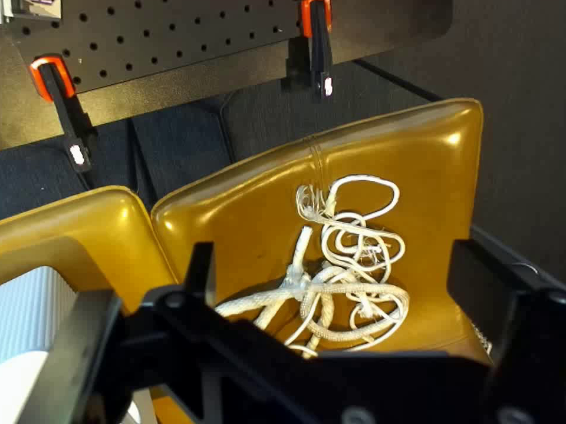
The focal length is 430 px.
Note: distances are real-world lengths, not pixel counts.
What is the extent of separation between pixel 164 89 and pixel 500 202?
1.603 metres

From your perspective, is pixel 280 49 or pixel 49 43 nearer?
pixel 49 43

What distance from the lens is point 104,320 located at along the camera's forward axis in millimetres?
100

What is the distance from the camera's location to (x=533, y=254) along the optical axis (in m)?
1.916

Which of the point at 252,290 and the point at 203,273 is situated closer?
the point at 203,273

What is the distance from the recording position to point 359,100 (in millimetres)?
1312

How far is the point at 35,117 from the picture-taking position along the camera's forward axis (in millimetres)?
403

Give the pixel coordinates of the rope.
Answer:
(345, 288)

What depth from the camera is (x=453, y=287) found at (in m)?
0.161

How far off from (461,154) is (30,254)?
0.561 meters

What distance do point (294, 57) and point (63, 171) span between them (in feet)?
2.838

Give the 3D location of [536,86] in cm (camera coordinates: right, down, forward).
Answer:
(85.5, -42.6, 151.9)

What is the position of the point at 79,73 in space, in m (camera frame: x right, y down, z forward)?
(-0.188, -0.128, 0.389)

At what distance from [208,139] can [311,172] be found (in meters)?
0.705

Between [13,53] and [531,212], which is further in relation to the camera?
[531,212]

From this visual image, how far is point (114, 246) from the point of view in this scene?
0.489 m

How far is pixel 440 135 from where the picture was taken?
1.943ft

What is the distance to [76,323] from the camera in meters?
0.100
